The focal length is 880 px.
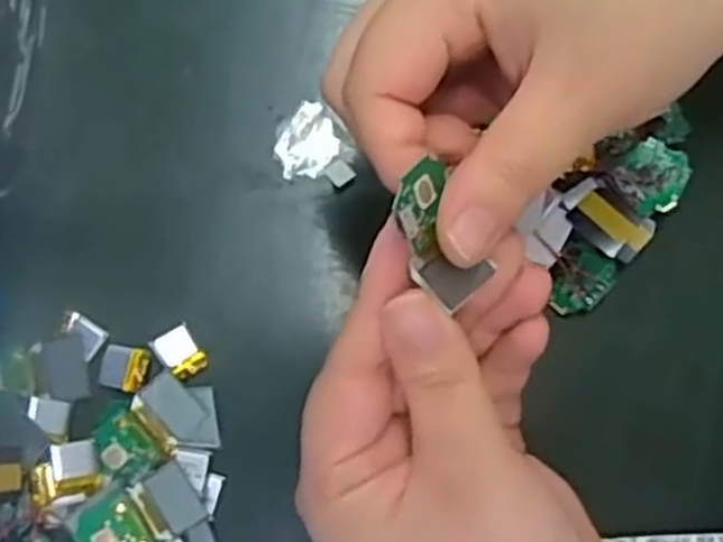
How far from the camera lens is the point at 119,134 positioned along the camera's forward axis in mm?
320

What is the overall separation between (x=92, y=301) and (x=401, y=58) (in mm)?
151

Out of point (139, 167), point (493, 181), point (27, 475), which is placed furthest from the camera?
point (139, 167)

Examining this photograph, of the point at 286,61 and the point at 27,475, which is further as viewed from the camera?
the point at 286,61

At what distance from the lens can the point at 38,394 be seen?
0.301 meters

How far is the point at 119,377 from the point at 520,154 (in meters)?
0.163

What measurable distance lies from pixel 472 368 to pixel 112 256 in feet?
0.489

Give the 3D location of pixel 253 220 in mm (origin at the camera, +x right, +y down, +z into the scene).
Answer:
(-39, -18, 322)

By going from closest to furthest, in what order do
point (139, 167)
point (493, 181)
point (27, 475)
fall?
point (493, 181), point (27, 475), point (139, 167)

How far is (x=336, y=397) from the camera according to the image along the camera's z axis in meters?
0.231

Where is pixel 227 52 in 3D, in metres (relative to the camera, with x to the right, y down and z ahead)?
(-0.050, -0.082, 0.332)

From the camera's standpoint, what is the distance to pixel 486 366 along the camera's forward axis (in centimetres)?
25.6

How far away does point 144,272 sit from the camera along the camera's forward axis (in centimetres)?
31.3

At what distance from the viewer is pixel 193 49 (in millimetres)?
331

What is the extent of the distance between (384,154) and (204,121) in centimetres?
12.2

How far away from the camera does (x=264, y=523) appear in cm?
30.0

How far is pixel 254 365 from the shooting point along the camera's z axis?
31.2cm

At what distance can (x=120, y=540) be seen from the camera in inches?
11.17

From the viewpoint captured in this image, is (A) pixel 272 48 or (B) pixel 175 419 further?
(A) pixel 272 48

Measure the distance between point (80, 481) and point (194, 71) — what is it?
15.1 cm

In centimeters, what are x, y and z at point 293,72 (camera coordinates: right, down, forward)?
(-2.6, -7.5, 33.3)

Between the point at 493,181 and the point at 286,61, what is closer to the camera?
the point at 493,181

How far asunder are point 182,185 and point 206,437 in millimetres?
90
